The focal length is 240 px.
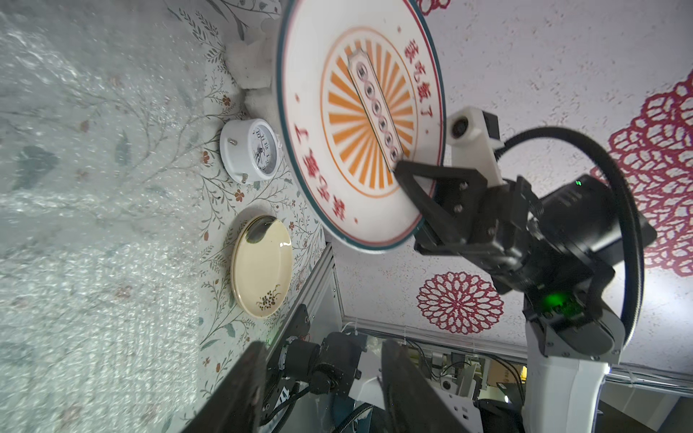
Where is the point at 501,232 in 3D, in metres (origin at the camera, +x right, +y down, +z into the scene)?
(0.136, 0.013, 0.190)

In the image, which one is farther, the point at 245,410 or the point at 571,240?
the point at 571,240

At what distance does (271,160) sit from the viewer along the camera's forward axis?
376 mm

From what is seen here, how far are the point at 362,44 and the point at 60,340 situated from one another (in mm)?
305

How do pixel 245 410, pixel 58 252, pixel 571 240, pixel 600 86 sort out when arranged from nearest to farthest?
pixel 245 410 < pixel 58 252 < pixel 571 240 < pixel 600 86

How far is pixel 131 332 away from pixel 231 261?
128 millimetres

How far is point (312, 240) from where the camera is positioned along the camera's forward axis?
63.6 centimetres

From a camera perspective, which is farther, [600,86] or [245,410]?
[600,86]

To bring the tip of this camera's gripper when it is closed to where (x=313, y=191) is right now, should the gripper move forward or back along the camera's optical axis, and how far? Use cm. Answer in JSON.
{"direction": "forward", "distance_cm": 4.1}

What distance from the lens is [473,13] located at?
0.433 m

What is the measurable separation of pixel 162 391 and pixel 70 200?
0.673 feet

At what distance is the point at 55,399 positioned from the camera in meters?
0.183

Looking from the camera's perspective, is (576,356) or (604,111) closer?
(576,356)

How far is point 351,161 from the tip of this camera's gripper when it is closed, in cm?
11.2

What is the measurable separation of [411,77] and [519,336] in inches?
30.86

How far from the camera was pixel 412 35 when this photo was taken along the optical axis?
190 mm

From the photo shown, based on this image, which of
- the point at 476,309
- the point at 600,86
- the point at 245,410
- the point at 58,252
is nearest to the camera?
the point at 245,410

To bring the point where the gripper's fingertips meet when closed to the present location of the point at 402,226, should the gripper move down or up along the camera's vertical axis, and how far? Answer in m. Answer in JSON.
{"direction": "up", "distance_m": 0.041}

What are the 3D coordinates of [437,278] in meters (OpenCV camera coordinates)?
(0.306, 0.170, 0.687)

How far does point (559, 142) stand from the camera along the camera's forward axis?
0.464 m

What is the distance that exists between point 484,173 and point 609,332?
167mm

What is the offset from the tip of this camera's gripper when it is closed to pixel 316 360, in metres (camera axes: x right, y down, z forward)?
(-0.025, 0.204, 0.355)

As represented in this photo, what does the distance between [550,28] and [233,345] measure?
70.5 centimetres

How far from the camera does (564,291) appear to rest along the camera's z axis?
22.6cm

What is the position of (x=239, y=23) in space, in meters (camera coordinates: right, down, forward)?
(-0.138, -0.276, 0.372)

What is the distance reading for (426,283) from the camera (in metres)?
0.708

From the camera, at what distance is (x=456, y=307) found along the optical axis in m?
0.704
